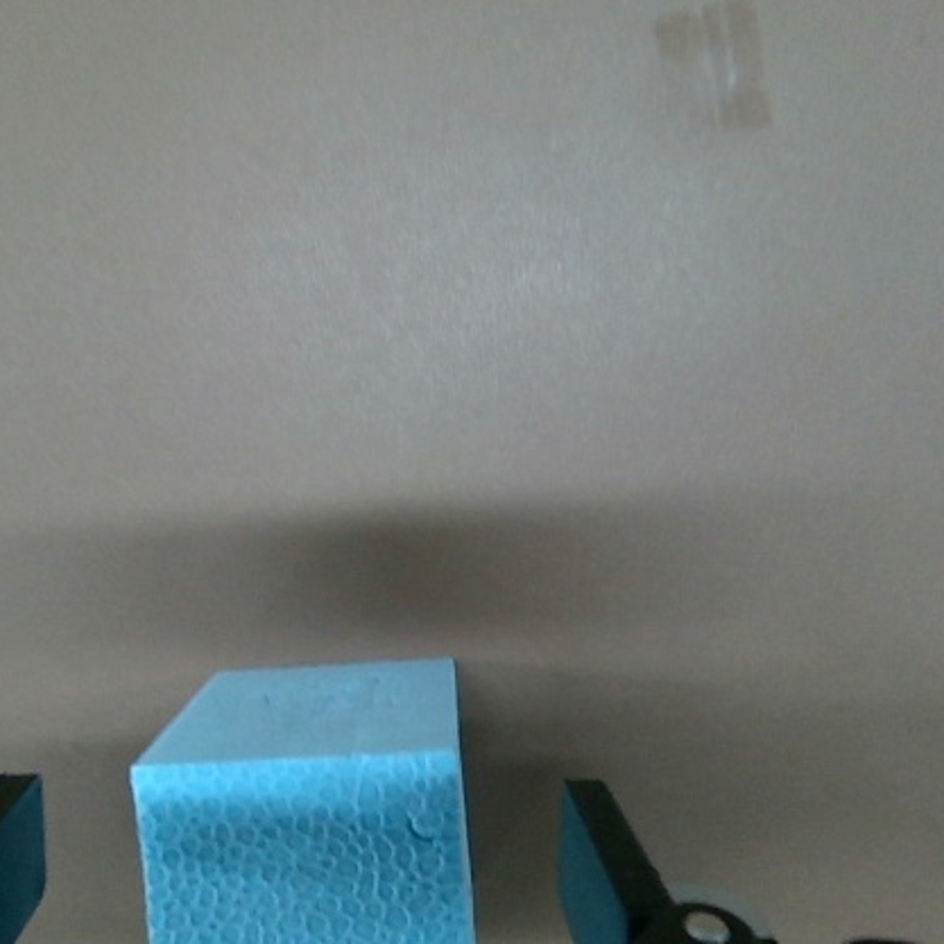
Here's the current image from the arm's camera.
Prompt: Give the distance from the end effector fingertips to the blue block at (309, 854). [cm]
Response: 1.7 centimeters

